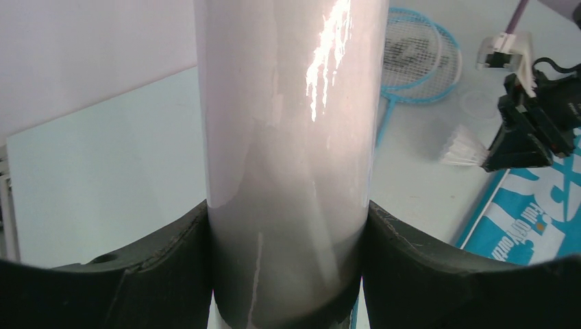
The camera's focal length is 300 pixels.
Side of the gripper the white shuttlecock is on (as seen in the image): right
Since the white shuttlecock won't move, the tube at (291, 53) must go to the right in the image to meet it.
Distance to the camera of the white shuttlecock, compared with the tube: farther.
